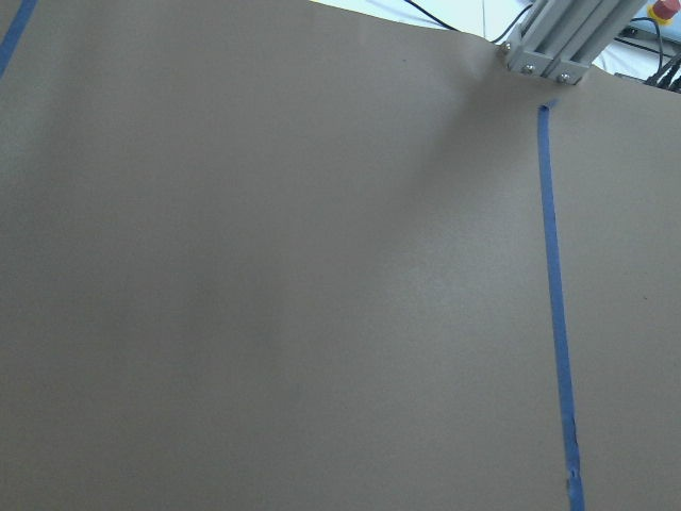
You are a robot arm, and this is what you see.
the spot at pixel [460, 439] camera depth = 29.6 centimetres.
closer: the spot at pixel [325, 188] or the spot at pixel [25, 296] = The spot at pixel [25, 296].
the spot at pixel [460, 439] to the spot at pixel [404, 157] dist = 19.8 centimetres.
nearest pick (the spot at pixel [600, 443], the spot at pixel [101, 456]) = The spot at pixel [101, 456].
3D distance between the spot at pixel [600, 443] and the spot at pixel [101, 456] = 29.5 centimetres.
